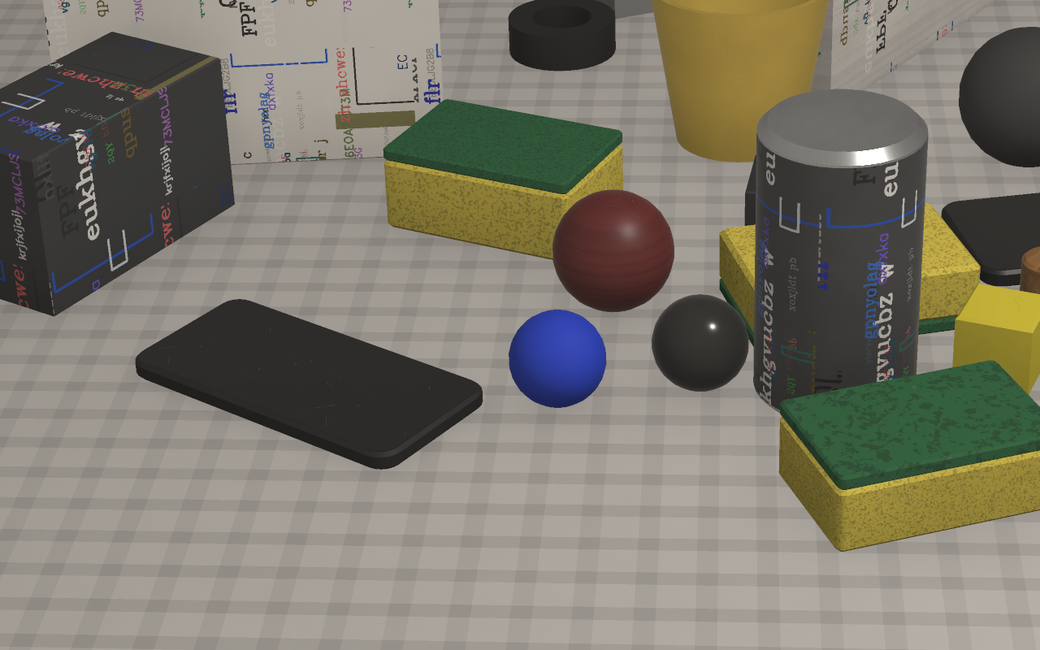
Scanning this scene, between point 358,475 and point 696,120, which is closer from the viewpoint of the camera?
point 358,475

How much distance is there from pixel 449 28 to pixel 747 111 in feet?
0.787

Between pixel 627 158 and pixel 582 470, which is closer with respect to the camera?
pixel 582 470

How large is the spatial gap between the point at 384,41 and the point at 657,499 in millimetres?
339

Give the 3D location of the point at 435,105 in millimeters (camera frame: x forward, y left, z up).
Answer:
(1227, 41, 107)

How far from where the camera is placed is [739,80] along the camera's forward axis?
119.2 cm

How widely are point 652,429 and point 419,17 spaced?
29.0cm

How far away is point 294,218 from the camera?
1.186 metres

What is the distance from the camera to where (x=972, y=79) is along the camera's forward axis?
1.183 m

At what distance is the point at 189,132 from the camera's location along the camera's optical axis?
45.52 inches

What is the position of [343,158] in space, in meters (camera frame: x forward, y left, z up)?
(1.239, 0.087, 0.082)

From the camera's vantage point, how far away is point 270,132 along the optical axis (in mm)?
1230

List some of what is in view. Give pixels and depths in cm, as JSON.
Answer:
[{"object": "ball", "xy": [613, 250], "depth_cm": 106.2}]

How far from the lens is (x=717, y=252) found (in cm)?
114.1

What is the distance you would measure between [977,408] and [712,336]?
115 mm

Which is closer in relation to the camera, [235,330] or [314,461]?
[314,461]

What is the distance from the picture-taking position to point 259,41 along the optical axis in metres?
1.207

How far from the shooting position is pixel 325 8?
1.200 meters
